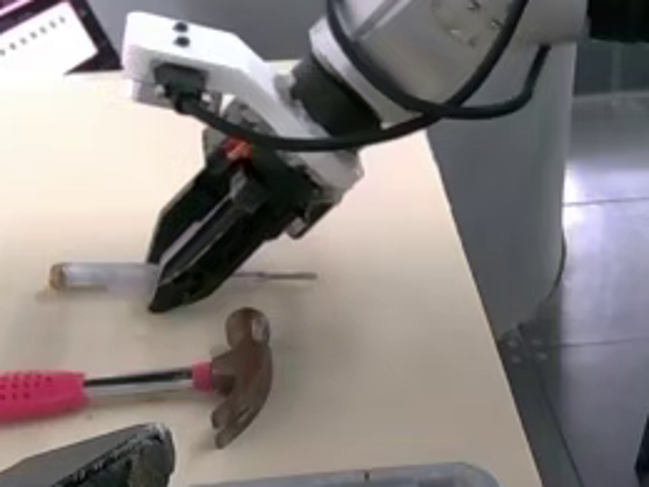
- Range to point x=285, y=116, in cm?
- 41.3 cm
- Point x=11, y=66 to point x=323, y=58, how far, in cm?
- 69.3 cm
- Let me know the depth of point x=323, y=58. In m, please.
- 0.417 m
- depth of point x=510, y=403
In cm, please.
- 38.2 cm
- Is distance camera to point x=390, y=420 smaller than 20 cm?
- No
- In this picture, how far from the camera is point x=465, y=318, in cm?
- 43.3 cm
